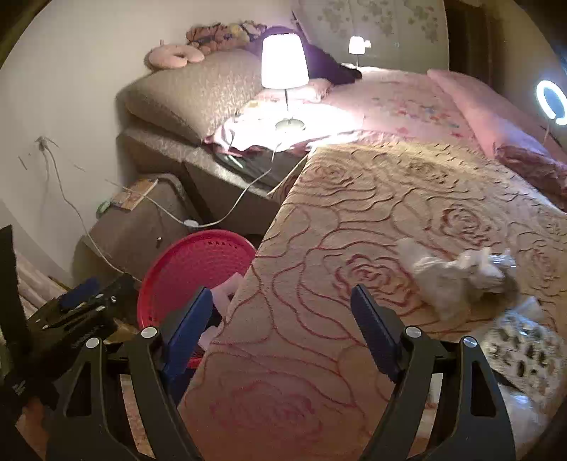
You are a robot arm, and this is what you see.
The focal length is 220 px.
The surface at <283, 262> and the surface at <150, 90> sit about 99.3 centimetres from each other.
Of the surface at <310, 345> and the surface at <150, 90>, the lower depth value goes to the surface at <310, 345>.
The surface at <346, 76> sits 112.4 centimetres from the camera.
The depth of the surface at <124, 98> is 69.7 centimetres.
In this image, the depth of the surface at <222, 373> is roughly 14.0 centimetres.
The range from the camera to the surface at <248, 94> is 98.6 centimetres.
Straight-line distance, the surface at <124, 98> to the surface at <222, 373>: 118.3 centimetres.
The distance from the camera to the surface at <283, 262> is 19.7 centimetres.
